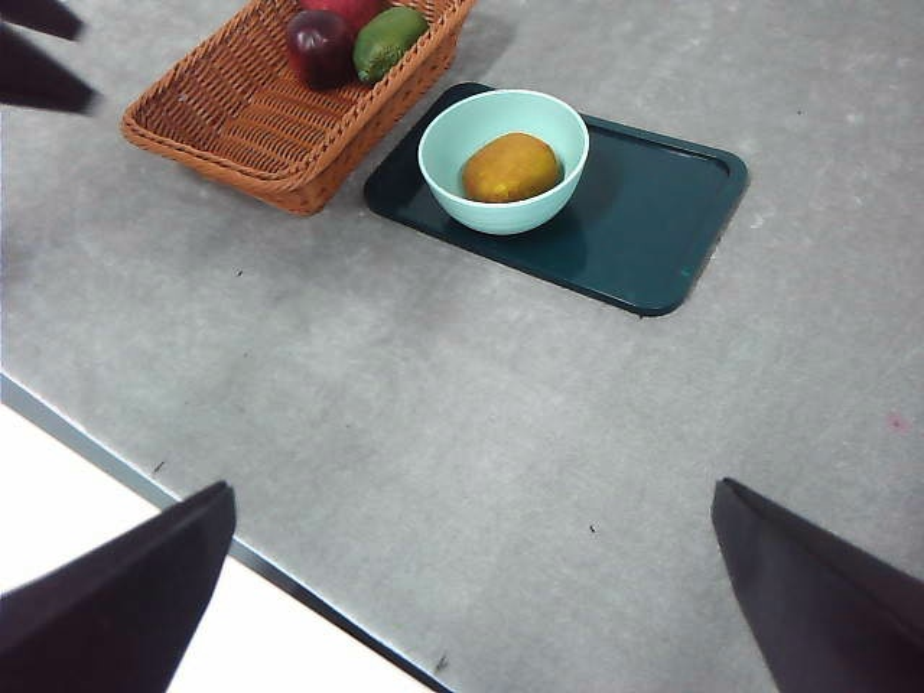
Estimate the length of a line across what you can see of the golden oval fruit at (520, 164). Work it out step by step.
Actual size ≈ 7.1 cm
Opposite edges: (462, 184), (555, 153)
Apparent size = √((555 - 462)² + (184 - 153)²) = 98 px
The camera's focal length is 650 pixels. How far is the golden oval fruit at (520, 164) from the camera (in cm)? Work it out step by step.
Depth = focal length × actual size / apparent size = 650 × 7.1 / 98 = 47.1 cm
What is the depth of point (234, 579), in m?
0.38
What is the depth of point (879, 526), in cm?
35.0
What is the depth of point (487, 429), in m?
0.41
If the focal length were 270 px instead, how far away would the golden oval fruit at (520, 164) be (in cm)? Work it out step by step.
Depth = focal length × actual size / apparent size = 270 × 7.1 / 98 = 19.6 cm
